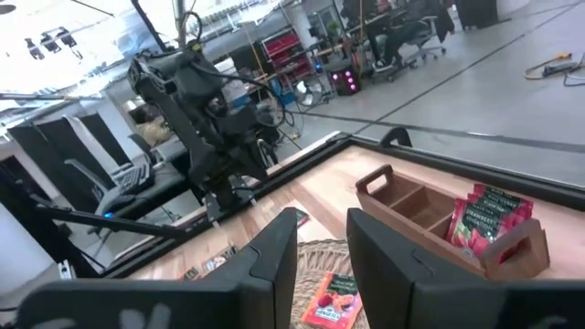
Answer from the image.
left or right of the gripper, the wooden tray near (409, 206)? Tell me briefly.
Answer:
My answer: right.
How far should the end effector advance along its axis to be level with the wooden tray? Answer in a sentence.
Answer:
It's 28.4 cm.
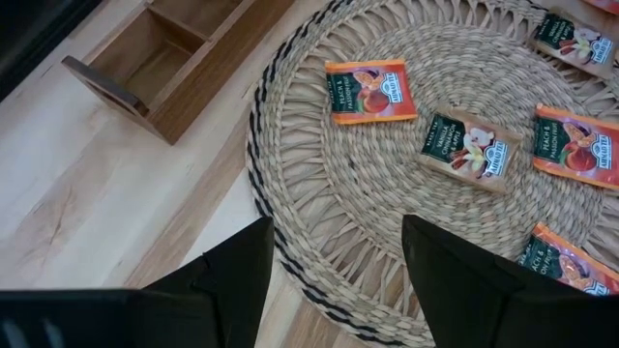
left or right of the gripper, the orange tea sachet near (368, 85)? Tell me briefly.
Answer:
My answer: right.
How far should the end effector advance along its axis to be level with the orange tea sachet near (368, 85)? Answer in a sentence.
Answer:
It's 19.6 cm.
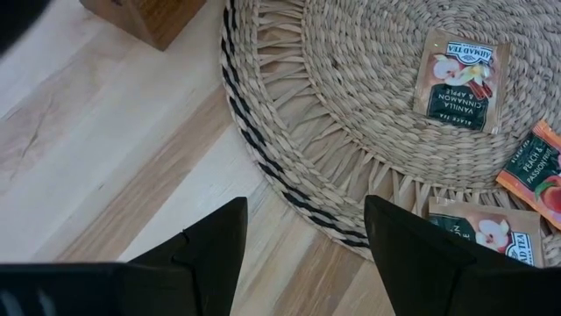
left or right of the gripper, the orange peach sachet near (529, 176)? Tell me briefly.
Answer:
My answer: right.
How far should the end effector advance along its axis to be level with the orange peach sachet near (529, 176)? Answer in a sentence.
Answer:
It's 8.9 cm.
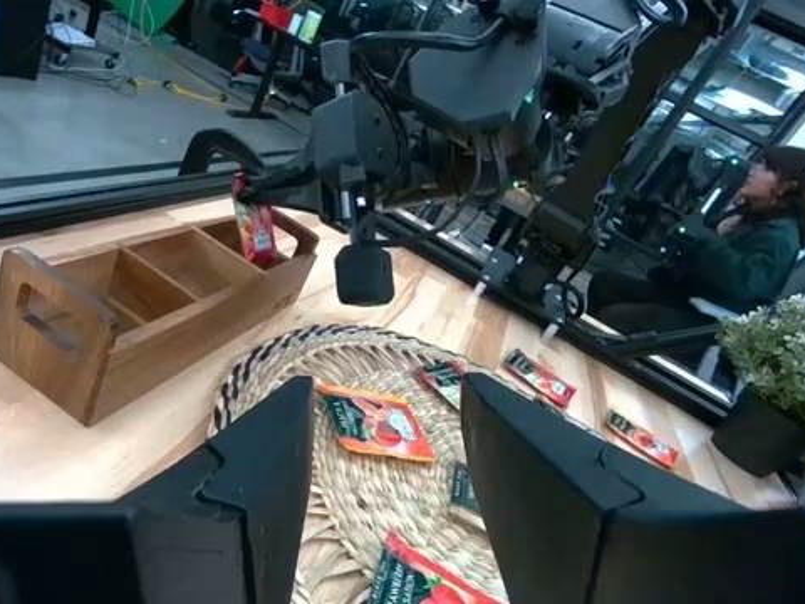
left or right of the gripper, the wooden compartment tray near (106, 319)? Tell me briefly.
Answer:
My answer: left.
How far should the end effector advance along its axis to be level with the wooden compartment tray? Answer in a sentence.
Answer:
It's 14.1 cm.
